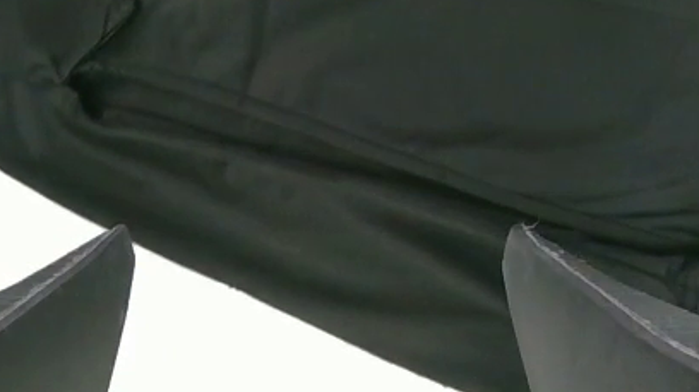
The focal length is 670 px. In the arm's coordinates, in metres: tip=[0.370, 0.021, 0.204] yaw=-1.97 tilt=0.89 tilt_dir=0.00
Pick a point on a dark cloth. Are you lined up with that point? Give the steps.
Dark cloth: pixel (321, 96)
Going straight down, the gripper lands at: (488, 173)
Gap right in the image ~ -0.086 m
Gap up in the image ~ 0.036 m
Image right, in the arm's axes = (cos(yaw), sin(yaw)) = (cos(-1.97), sin(-1.97)) = (-0.389, -0.921)
Image up, in the arm's axes = (-sin(yaw), cos(yaw)) = (0.921, -0.389)
Move = gap right * image right + gap up * image up = -0.086 * (-0.389, -0.921) + 0.036 * (0.921, -0.389) = (0.067, 0.065) m
Goal = tip + move = (0.370, 0.021) + (0.067, 0.065) = (0.437, 0.086) m
Length of the move = sqrt(0.067**2 + 0.065**2) = 0.093 m
Lined up (within 0.02 m)? 0.093 >= 0.02, so no
